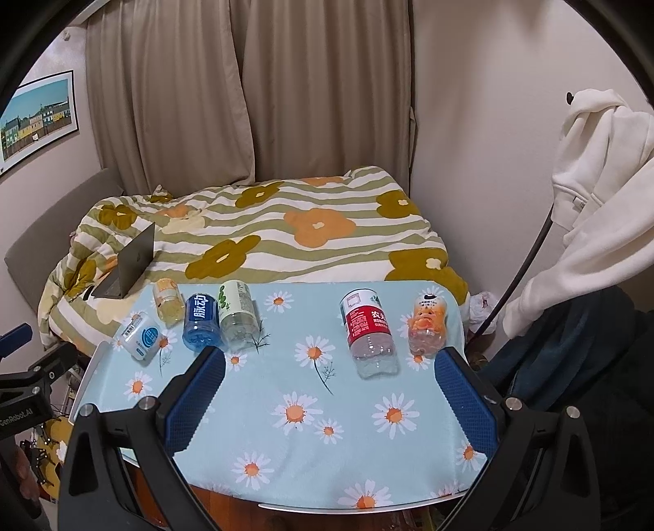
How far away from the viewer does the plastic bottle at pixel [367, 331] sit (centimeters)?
33.8 centimeters.

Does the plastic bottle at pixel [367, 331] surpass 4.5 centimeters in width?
Yes.

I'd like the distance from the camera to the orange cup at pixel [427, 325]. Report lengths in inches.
13.4 inches.

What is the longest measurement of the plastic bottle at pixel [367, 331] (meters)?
0.137 meters.

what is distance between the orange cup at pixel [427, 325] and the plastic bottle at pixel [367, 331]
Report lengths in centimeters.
9.0 centimeters.

